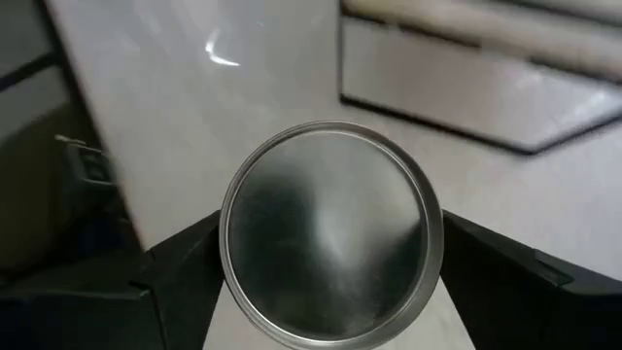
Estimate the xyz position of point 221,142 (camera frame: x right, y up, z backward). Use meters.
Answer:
(-0.094, 0.036, -0.343)

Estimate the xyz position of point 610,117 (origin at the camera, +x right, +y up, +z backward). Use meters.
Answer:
(0.297, 0.057, -0.306)

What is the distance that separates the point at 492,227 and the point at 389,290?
26.5cm

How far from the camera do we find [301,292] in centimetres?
8.7

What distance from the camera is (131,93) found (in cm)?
36.3

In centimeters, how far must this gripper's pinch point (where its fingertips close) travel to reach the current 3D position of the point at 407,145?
23.8

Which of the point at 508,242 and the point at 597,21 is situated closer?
the point at 508,242

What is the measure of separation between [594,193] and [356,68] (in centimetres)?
26.2

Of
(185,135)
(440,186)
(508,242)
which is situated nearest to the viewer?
(508,242)

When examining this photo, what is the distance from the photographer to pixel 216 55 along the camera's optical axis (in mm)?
361

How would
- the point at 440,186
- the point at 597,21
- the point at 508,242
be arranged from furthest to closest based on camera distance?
the point at 440,186
the point at 597,21
the point at 508,242

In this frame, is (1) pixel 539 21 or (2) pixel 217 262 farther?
(1) pixel 539 21

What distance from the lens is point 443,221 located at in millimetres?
96

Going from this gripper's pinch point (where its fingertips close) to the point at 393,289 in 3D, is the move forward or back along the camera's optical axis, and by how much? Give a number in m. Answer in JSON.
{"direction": "back", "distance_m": 0.021}

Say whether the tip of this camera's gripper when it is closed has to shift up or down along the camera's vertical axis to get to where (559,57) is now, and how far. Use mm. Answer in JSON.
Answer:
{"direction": "up", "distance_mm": 87}

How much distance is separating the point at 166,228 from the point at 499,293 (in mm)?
325

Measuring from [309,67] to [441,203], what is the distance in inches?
7.86

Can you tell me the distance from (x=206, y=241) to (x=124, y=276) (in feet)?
0.072

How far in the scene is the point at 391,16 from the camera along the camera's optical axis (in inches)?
7.62

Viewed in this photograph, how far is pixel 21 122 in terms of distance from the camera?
371 millimetres

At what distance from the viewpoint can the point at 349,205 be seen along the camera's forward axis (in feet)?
0.300

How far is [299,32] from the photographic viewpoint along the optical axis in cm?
35.6

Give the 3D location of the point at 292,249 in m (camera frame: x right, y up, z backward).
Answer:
(-0.005, -0.021, -0.090)

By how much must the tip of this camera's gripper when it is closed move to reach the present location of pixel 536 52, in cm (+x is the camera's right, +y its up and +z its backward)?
(12.3, 9.0, -7.3)

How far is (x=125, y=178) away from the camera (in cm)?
34.6

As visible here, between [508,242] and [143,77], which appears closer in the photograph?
[508,242]

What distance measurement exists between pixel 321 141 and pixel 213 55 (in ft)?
1.045
